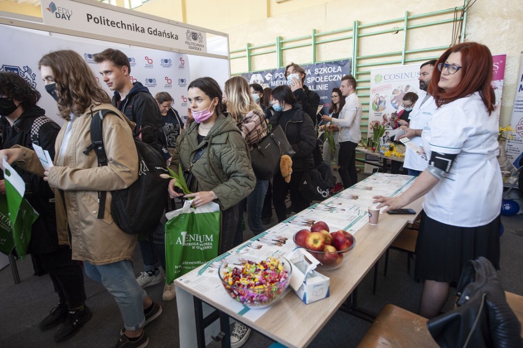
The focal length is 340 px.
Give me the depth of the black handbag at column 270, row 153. around 2.23 m
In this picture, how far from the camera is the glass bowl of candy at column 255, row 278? around 1.10 m
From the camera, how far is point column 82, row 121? around 1.46 m
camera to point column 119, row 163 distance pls around 1.44 m
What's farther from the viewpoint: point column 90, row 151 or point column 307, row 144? point column 307, row 144
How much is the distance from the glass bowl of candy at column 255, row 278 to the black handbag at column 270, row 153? around 1.22 m
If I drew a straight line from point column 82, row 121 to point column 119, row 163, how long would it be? around 0.24 m
